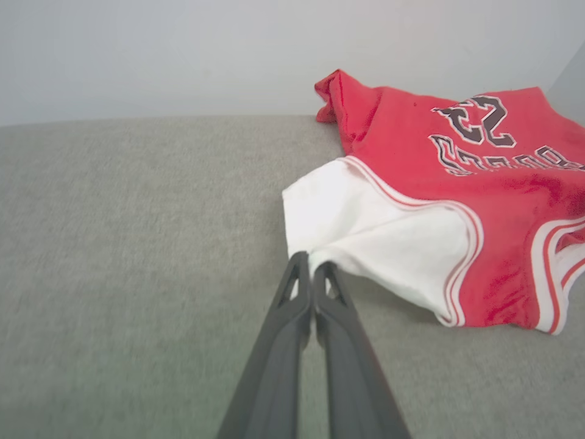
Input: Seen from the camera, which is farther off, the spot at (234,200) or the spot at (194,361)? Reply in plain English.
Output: The spot at (234,200) is the more distant one.
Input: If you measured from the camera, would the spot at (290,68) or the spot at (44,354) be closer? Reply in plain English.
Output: The spot at (44,354) is in front.
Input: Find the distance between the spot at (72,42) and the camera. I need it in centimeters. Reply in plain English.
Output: The depth is 37.0cm.
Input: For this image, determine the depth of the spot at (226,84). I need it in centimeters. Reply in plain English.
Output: I'd say 44.3cm.
